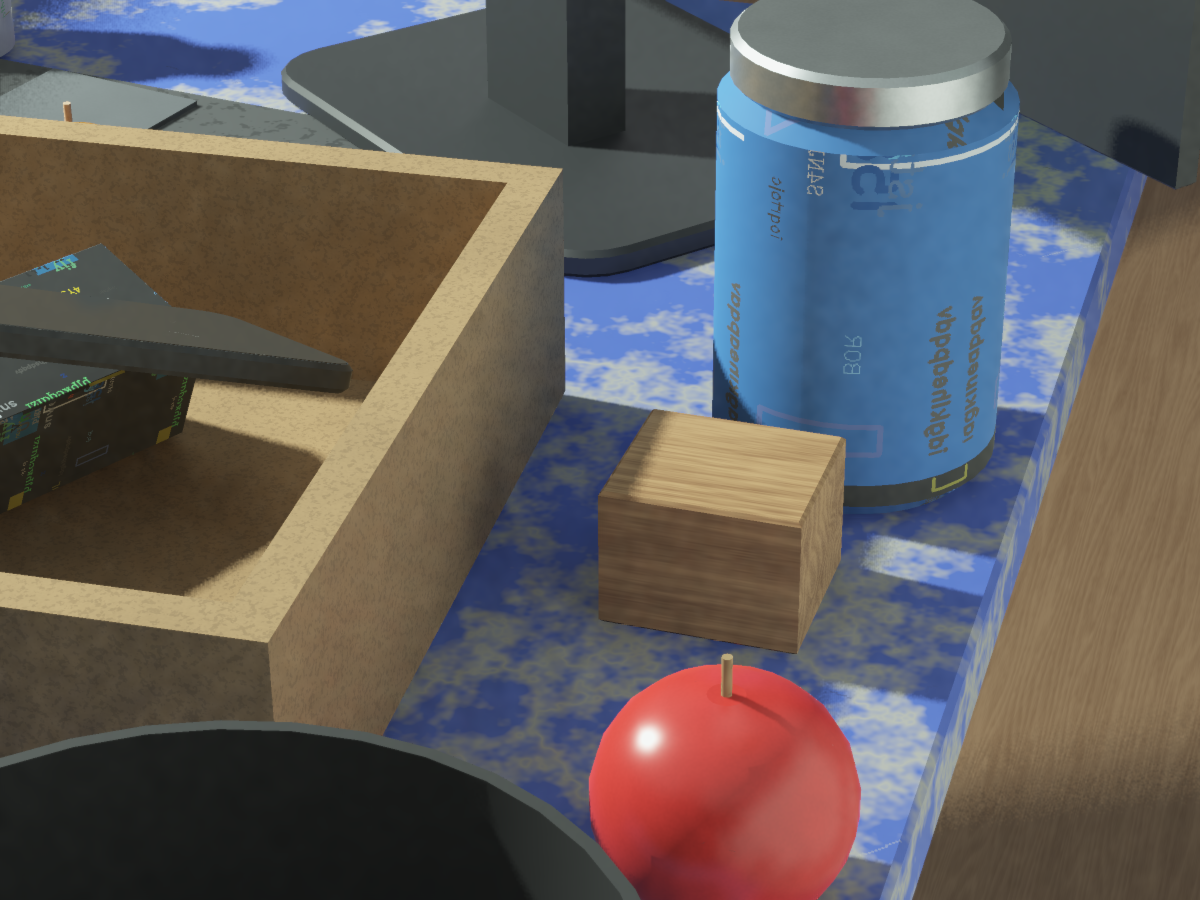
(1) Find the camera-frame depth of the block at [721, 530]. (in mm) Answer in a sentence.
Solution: The camera is 728 millimeters from the block at [721, 530].
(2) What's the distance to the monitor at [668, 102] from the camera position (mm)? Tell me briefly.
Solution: Looks like 1043 millimeters.
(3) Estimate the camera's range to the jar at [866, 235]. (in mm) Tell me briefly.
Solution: 753 millimeters or so.
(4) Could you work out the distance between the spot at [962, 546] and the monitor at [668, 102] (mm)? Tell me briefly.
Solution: Approximately 310 millimeters.
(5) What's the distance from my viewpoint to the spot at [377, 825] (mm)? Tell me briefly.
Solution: Around 555 millimeters.
